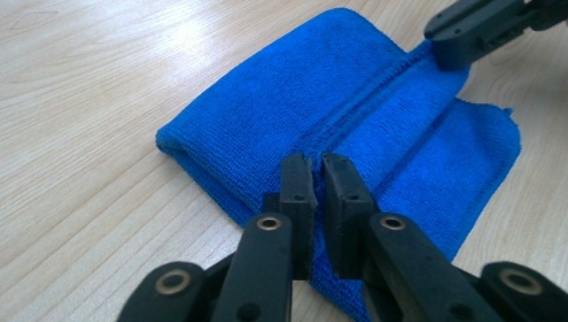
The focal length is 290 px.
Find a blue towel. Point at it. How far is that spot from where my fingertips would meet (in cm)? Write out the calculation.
Where the fingertips would meet: at (309, 180), depth ≈ 11.4 cm
Blue towel: at (332, 91), depth ≈ 16.3 cm
Forward = object depth − fingertip depth = 16.3 − 11.4 = 4.9 cm
Right of the fingertips ≈ 1.8 cm
Down from the fingertips ≈ -4.6 cm
Straight-line distance = √(forward² + right² + down²) = √(4.9² + 1.8² + (-4.6)²) = 7.0 cm
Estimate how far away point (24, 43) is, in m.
0.20
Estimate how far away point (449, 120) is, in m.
0.17
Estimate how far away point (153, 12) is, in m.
0.22
